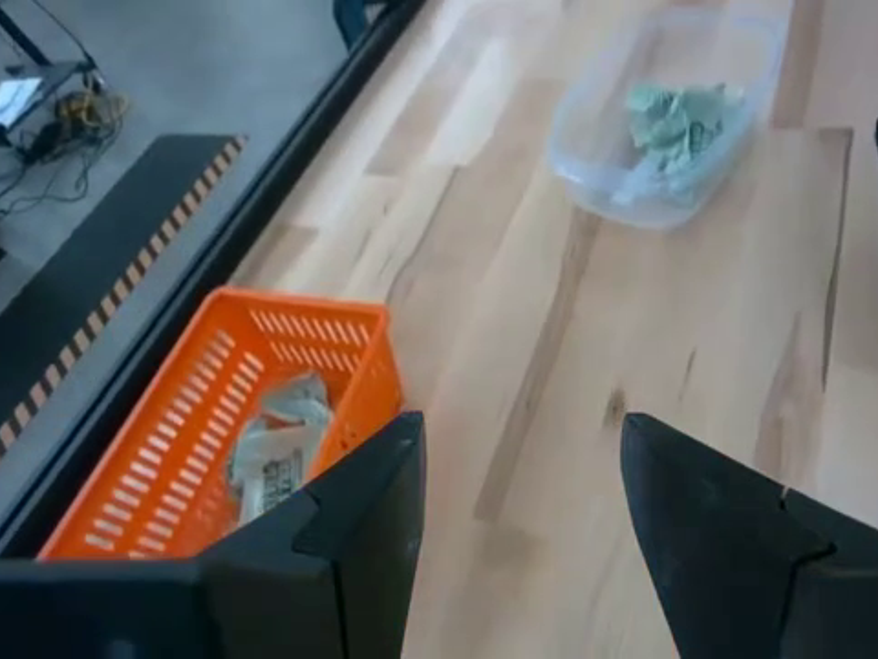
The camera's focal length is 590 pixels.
**Question:** Distance of the orange basket @ (x=150, y=511) from the gripper fingertips? A rough figure will do.
**Answer:** approximately 25 centimeters

